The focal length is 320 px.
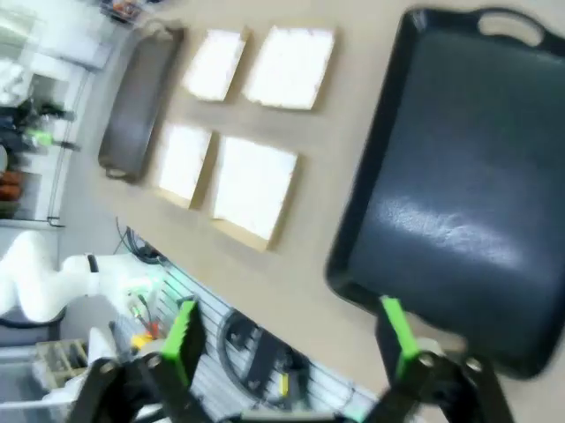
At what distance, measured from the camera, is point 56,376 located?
2537mm

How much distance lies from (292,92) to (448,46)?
236 mm

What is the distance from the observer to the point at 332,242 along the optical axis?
40.7cm

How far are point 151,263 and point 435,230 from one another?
759 mm

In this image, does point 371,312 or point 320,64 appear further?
point 320,64

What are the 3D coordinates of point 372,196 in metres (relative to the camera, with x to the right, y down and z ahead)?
(0.108, -0.026, 0.374)

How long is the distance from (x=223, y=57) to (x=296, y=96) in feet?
0.676

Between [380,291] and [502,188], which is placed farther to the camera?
[380,291]

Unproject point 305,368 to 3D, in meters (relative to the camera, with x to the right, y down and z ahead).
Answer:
(0.042, 0.282, 0.554)

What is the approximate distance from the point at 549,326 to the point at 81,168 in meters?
3.847

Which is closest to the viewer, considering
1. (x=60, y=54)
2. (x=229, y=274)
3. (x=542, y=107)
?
(x=542, y=107)

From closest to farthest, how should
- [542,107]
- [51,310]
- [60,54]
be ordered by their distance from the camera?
[542,107] → [51,310] → [60,54]

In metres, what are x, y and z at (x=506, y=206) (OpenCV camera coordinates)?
(0.238, -0.013, 0.284)

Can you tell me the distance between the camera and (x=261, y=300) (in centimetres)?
46.6

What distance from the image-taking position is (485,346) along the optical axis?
28.1 centimetres

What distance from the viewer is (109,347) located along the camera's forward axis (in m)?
0.935

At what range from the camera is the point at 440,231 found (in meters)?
0.325

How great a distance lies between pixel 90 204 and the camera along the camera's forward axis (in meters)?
2.808

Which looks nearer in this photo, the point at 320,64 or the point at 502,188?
the point at 502,188

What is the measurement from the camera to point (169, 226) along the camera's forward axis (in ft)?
1.988

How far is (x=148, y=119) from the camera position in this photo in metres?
0.672

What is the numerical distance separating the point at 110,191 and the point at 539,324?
3.022 feet

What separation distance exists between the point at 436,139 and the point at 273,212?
0.246 m
